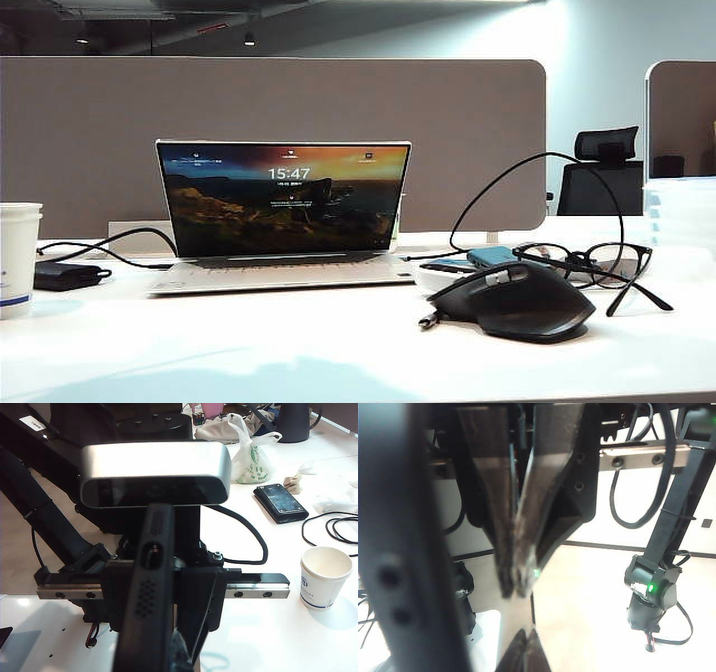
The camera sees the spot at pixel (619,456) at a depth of 13 cm.
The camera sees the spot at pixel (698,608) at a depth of 170 cm.
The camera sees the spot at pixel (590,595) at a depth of 176 cm.
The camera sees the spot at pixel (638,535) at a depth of 233 cm.
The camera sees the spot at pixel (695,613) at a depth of 164 cm.
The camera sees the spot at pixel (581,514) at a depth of 13 cm.
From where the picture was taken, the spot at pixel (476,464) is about 10 cm away.
